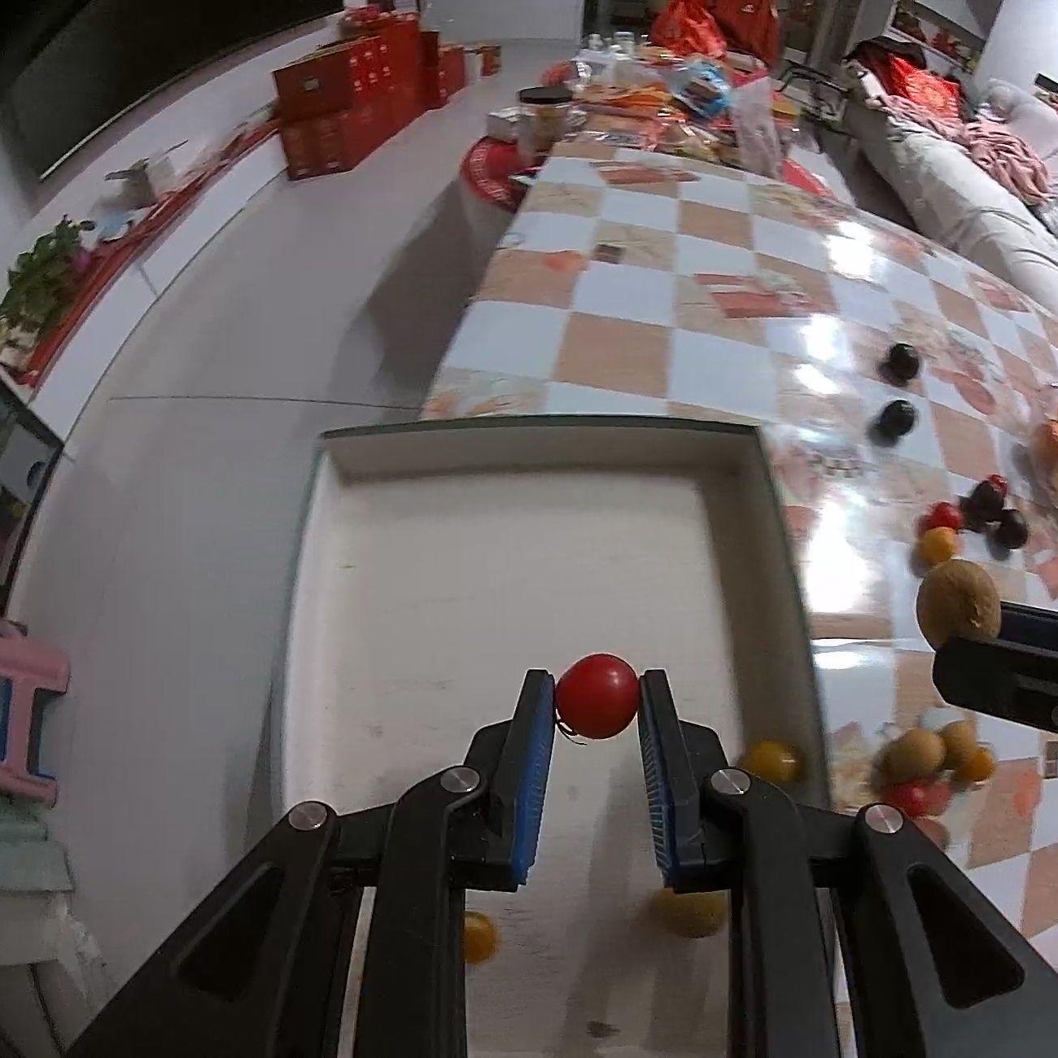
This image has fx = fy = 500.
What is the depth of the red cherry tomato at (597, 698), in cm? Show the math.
True size ~ 2.1 cm
Endpoints: (597, 653), (597, 740)
Size in pixels = 740 - 653 = 87 px
Distance = focal length * true size / size in pixels = 500 * 2.1 / 87 = 12.1 cm
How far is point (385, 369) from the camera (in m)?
0.968
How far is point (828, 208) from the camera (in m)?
0.382
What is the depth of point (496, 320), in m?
0.282
